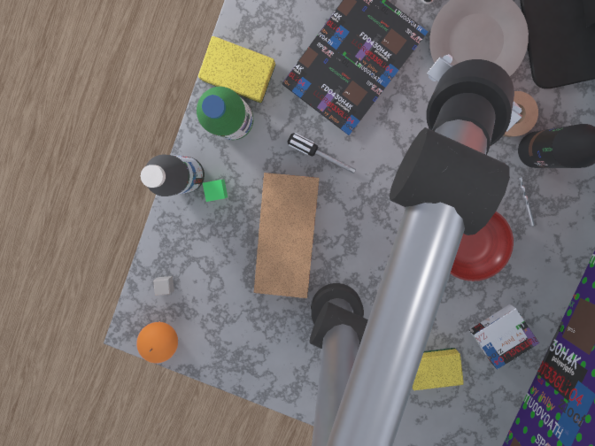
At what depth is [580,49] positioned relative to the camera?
799 millimetres

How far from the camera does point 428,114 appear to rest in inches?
21.15

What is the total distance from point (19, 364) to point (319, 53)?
67.43 inches

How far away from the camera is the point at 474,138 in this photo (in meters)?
0.439

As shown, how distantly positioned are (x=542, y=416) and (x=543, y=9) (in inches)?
25.57

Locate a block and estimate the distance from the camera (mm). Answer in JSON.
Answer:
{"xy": [215, 190], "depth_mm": 815}

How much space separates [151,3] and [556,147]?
1471mm

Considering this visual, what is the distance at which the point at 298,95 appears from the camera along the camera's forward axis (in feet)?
2.669

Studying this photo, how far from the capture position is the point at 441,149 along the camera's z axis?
394 millimetres

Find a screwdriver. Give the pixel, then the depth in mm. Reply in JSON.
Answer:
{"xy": [313, 149], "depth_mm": 814}

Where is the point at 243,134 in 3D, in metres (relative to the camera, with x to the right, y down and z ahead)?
(-0.089, -0.144, 0.806)

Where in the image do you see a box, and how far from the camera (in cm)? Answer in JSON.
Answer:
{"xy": [286, 234], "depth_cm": 83.0}

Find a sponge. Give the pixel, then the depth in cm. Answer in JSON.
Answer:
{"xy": [439, 370], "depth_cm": 84.1}

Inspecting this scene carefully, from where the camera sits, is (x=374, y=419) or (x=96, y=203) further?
(x=96, y=203)

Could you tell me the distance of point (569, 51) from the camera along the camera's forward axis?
2.624ft

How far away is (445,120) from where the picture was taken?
0.468m

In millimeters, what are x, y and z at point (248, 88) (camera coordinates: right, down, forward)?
(-79, -215, 793)

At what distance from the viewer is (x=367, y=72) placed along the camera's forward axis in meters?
0.807

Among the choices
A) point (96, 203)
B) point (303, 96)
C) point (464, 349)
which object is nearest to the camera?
point (303, 96)

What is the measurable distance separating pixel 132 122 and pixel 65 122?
0.244 meters

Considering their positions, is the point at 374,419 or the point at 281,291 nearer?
the point at 374,419
